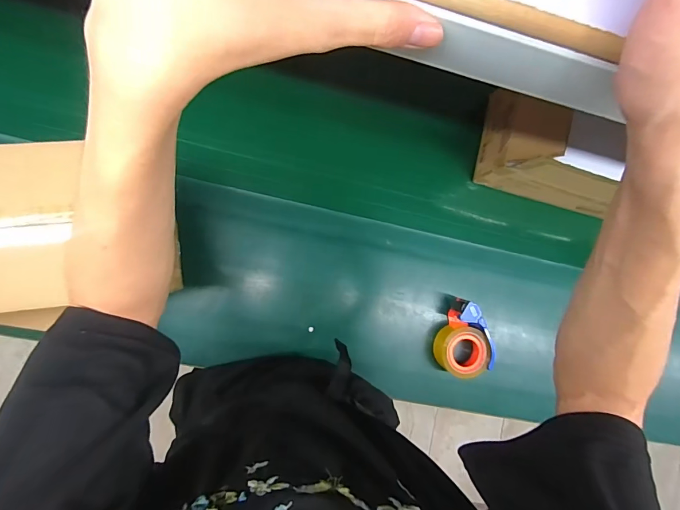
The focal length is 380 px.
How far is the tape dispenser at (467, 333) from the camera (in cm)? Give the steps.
Edges: (459, 298), (460, 378)
Real size ~ 15.9 cm
Apparent size = sqrt((460 - 459)**2 + (378 - 298)**2) = 80 px
Distance from the camera = focal length * real size / apparent size = 380 * 15.9 / 80 = 75.5 cm
